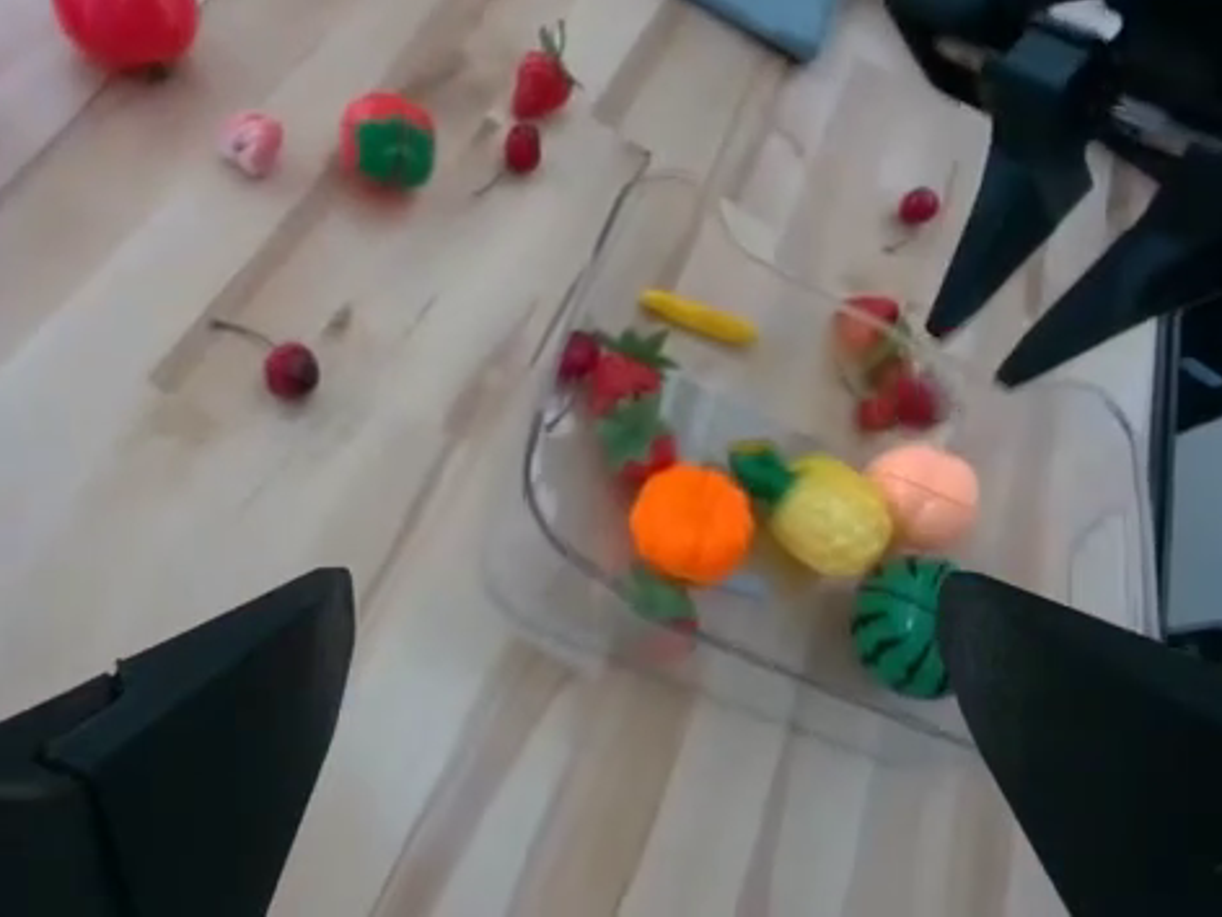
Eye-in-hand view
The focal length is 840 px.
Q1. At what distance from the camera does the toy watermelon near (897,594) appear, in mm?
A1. About 362 mm.

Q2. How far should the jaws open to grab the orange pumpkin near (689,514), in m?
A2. Close to 0.05 m.

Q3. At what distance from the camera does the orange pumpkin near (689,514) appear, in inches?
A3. Depth: 14 in.

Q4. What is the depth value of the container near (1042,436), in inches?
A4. 20 in, roughly.

